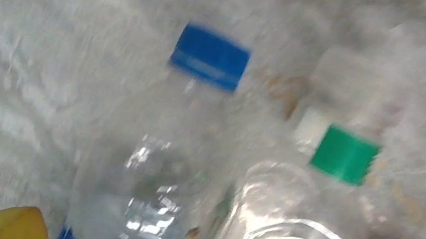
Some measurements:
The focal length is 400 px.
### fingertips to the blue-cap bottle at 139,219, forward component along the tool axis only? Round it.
around 5 centimeters

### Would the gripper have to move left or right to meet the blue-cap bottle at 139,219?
left

